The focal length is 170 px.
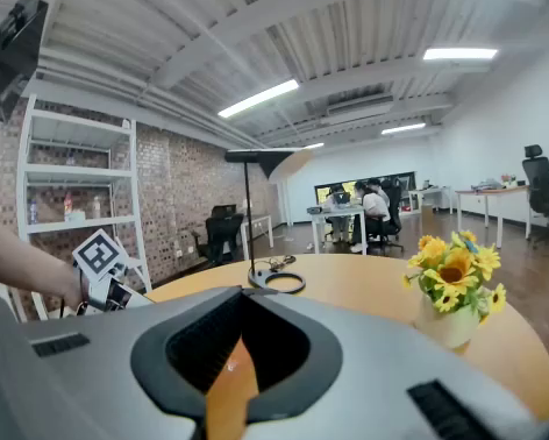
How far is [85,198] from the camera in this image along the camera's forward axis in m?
1.141

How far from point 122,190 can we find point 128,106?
115.2 cm

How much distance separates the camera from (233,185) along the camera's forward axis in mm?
3534

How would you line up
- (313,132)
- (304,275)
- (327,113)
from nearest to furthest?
(304,275)
(327,113)
(313,132)

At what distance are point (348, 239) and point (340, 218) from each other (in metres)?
0.463

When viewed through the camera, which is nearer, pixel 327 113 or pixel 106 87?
pixel 106 87

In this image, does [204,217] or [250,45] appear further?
[204,217]

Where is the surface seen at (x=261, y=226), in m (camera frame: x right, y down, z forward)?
(-0.339, 0.168, 4.512)

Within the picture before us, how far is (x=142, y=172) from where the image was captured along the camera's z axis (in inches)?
70.54

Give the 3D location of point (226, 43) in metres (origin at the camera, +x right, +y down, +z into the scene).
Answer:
(-0.389, -1.668, 1.131)

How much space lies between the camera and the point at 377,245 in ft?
8.384

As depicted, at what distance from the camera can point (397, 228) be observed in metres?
2.316

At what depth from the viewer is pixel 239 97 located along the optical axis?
8.158ft

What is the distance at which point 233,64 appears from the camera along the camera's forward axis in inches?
67.74

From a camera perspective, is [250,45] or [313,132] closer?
[250,45]

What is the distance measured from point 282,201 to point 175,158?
354.1cm

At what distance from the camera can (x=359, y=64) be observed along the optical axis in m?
1.970

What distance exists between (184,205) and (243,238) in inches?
40.84

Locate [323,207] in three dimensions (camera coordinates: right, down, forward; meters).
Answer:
(0.711, -0.167, 2.515)

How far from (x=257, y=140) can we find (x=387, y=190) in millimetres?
3118

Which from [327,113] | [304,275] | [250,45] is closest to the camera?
[304,275]

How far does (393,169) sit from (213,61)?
4.768m

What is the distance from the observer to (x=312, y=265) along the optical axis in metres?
0.685
